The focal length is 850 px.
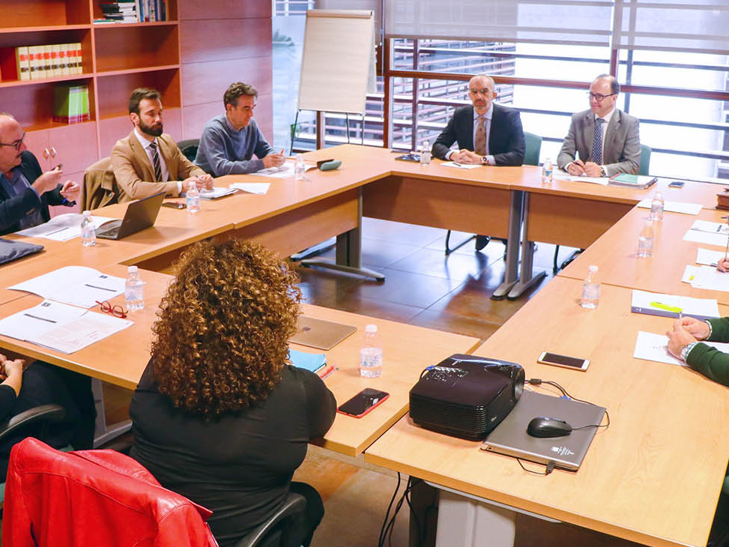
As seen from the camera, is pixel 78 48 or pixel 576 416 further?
pixel 78 48

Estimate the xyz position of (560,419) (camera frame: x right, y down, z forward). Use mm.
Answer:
(533, 400, 2308)

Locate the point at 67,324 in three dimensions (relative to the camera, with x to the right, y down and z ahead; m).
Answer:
(-1.06, 0.18, 3.04)

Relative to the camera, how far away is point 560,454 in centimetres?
214

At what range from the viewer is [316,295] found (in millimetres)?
5656

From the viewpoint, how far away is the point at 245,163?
18.2 ft

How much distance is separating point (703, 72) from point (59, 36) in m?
5.35

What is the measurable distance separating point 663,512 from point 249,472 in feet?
3.17

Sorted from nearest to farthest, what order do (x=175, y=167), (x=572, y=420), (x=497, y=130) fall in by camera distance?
(x=572, y=420)
(x=175, y=167)
(x=497, y=130)

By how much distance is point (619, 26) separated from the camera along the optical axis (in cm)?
725

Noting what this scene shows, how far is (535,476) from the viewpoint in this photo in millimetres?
2090

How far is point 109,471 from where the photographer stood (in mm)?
1729

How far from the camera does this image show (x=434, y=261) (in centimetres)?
642

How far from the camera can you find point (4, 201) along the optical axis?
13.3 feet

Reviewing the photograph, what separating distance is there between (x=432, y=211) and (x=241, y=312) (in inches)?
159

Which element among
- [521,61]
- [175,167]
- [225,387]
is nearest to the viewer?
[225,387]

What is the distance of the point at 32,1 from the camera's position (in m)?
6.61

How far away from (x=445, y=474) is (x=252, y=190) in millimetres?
3233

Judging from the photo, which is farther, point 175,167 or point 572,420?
point 175,167

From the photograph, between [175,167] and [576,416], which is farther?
[175,167]

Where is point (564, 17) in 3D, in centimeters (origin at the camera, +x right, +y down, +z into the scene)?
(175, -224, 747)

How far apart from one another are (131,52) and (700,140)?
5061mm

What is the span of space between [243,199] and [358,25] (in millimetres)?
3373
